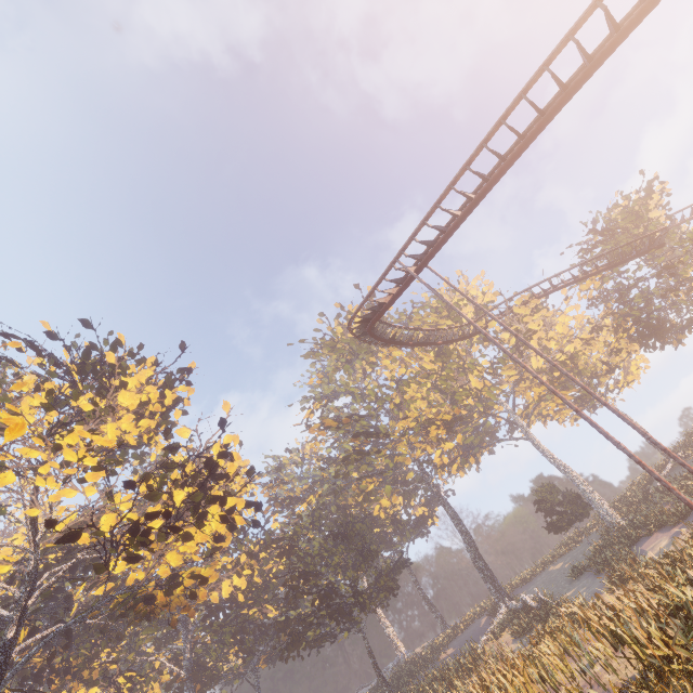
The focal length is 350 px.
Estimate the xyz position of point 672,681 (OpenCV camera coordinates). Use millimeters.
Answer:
(6919, 7103, 7344)

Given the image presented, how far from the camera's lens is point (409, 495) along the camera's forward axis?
52.4 meters

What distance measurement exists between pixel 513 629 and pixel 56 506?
5777 cm

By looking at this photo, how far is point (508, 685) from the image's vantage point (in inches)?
500

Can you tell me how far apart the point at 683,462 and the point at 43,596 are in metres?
34.4

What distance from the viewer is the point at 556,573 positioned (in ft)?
115

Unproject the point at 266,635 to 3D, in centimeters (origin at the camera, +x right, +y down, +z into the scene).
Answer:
(-846, 3068, 3684)

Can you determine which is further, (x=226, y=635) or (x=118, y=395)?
(x=226, y=635)

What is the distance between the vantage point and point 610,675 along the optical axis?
9.62 meters

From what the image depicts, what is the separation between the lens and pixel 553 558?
38.6 meters

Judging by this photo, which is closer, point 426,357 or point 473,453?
point 426,357

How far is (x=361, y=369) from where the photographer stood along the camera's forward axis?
4888 centimetres

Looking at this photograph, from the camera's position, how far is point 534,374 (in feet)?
38.6

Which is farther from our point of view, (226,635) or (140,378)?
(226,635)

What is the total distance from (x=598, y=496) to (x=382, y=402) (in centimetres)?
2198

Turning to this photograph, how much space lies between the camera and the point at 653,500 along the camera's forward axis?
3067 cm

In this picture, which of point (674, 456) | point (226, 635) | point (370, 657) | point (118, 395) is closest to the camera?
point (674, 456)

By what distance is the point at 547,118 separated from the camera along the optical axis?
12.7m

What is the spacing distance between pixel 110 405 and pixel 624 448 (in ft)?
88.9

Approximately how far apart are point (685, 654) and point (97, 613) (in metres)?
26.8

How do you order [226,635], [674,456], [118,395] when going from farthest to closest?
[226,635] > [118,395] > [674,456]

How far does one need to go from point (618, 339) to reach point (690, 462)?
1323 centimetres

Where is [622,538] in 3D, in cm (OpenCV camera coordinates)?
(2038, 1421, 2562)
